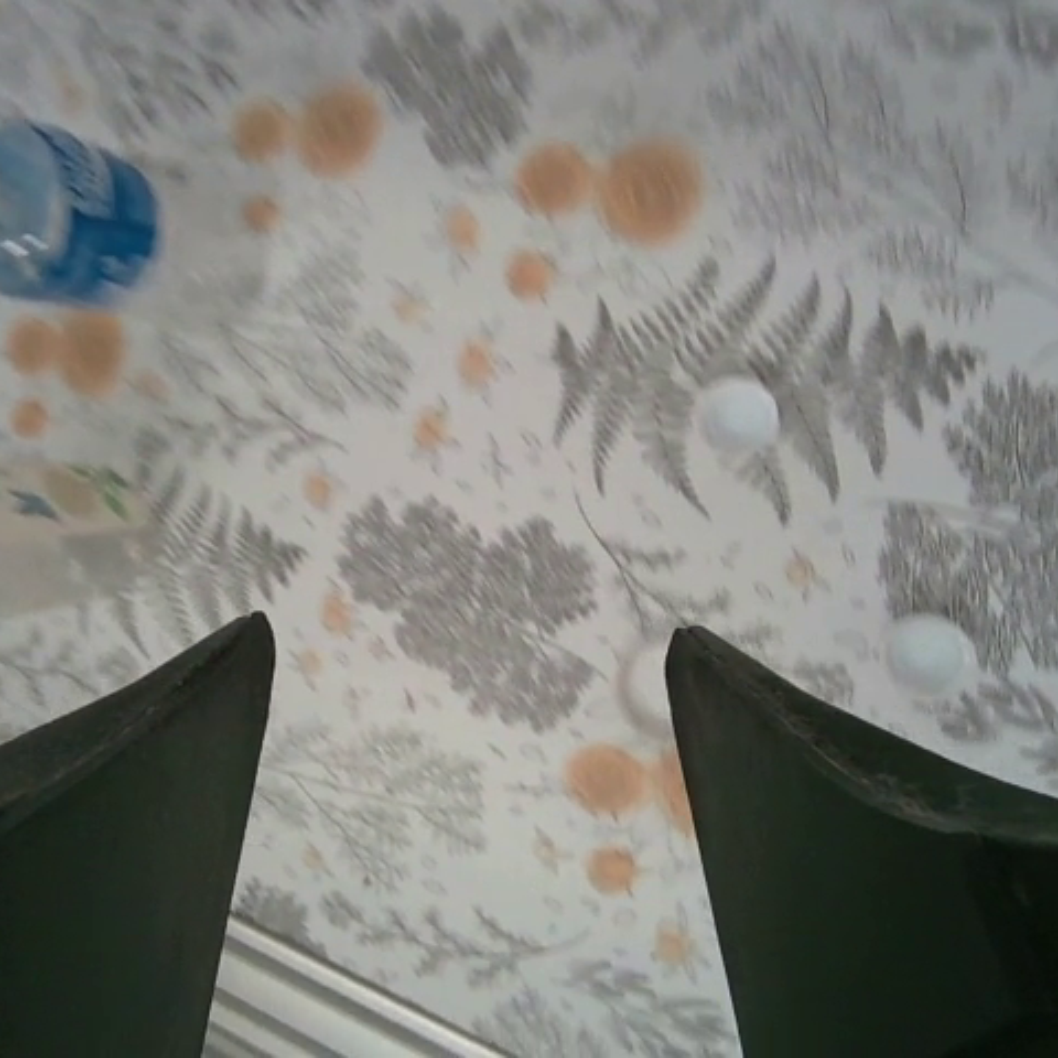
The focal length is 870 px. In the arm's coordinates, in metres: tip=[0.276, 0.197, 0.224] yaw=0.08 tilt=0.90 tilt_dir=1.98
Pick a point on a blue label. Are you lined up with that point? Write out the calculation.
Blue label: pixel (56, 210)
Where the gripper would land, going straight down: (674, 557)
Error right in the image ≈ -0.194 m
Error up in the image ≈ 0.123 m
Image right, in the arm's axes = (cos(yaw), sin(yaw)) = (cos(0.08), sin(0.08)) = (0.997, 0.080)
Image up, in the arm's axes = (-sin(yaw), cos(yaw)) = (-0.080, 0.997)
Move = error right × image right + error up × image up = -0.194 × (0.997, 0.080) + 0.123 × (-0.080, 0.997) = (-0.203, 0.107) m
New position = tip + move = (0.276, 0.197) + (-0.203, 0.107) = (0.073, 0.304) m
Distance to move = √((-0.203)² + 0.107²) = 0.229 m
Lined up (within 0.02 m)? 0.229 ≥ 0.02, so no
